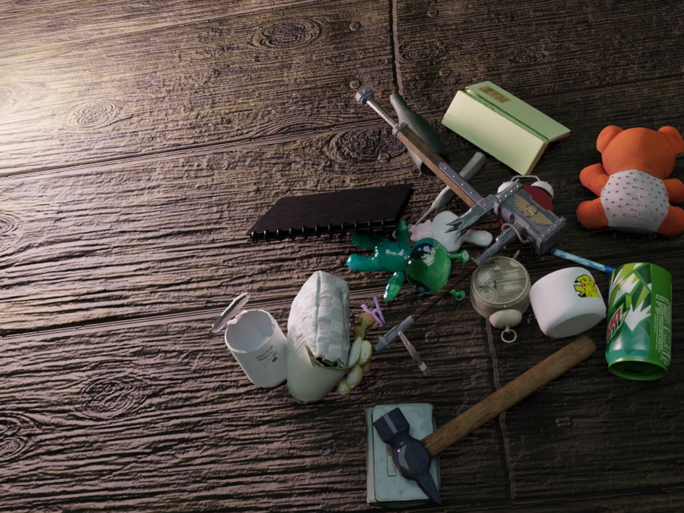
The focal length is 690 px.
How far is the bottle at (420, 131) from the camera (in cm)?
117.8
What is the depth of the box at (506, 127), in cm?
115.9
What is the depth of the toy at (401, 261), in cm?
105.2
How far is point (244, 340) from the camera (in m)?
0.935
